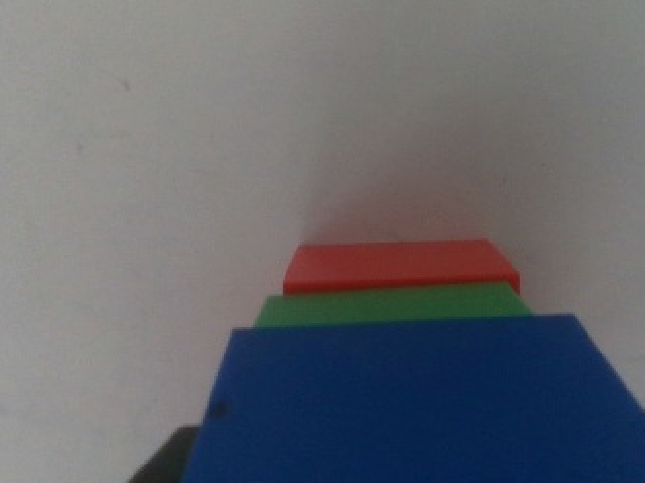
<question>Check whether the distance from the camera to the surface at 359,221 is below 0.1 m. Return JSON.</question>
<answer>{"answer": false}</answer>
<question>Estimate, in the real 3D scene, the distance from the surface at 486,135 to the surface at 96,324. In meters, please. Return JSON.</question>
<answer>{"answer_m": 0.11}</answer>
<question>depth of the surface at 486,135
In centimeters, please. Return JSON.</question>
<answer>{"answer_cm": 23}</answer>
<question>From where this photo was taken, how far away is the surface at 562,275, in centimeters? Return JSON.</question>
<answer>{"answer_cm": 23}</answer>
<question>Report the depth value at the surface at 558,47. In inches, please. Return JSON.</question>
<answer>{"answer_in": 9}</answer>
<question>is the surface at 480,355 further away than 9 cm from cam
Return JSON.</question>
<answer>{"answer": true}</answer>
